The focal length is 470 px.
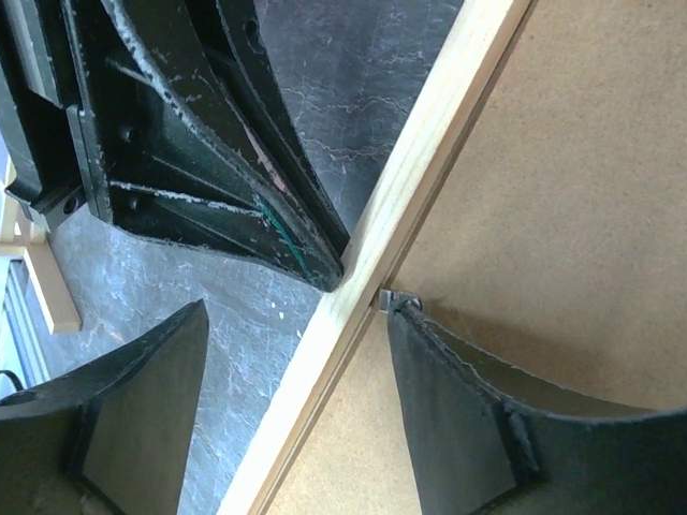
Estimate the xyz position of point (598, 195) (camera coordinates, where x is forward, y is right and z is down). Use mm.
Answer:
(119, 62, -15)

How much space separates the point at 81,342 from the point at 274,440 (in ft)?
0.956

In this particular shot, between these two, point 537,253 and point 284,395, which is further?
point 284,395

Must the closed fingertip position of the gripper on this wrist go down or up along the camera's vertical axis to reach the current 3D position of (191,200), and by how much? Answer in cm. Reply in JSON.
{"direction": "up", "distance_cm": 3.5}

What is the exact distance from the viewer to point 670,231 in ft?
0.360

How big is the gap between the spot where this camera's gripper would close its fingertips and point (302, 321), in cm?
5.6

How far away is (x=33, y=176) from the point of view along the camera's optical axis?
0.130 metres

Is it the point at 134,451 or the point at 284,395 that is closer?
the point at 134,451

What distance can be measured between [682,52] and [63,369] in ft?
1.650

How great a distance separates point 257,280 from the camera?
22.5 cm

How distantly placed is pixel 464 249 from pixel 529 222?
2.0 centimetres

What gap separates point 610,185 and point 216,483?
0.771 feet

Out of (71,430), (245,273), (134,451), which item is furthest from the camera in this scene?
(245,273)

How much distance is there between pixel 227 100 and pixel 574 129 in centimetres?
9.0

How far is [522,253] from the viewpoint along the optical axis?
0.131m

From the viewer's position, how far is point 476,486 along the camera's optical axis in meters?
0.079

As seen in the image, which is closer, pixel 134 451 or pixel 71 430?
pixel 71 430

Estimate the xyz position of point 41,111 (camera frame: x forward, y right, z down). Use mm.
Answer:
(119, -83, -40)

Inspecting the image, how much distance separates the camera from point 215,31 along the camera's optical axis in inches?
4.78

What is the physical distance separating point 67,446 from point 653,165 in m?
0.128

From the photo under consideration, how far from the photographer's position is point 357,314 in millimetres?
164

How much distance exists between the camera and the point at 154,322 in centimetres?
30.0

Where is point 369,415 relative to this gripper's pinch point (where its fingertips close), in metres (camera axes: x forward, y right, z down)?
(0.018, 0.024, 0.039)

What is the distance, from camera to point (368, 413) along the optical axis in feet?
0.548

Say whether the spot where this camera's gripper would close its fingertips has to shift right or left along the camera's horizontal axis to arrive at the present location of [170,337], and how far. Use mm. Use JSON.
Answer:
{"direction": "left", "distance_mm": 25}

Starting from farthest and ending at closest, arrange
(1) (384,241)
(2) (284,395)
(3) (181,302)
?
(3) (181,302), (2) (284,395), (1) (384,241)

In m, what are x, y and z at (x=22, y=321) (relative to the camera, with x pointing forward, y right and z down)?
(0.540, -0.400, 0.080)
